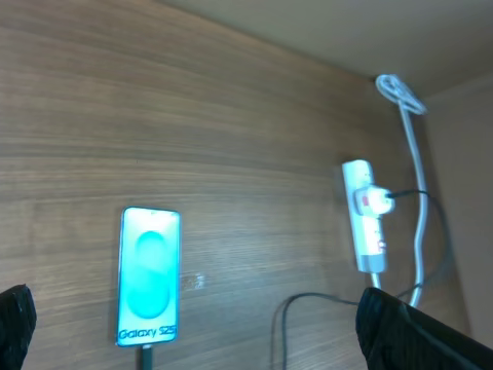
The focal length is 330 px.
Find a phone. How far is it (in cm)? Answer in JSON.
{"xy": [149, 263], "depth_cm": 37.0}
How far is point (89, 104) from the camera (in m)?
0.38
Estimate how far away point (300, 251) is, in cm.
51.9
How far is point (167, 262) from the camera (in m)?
0.38
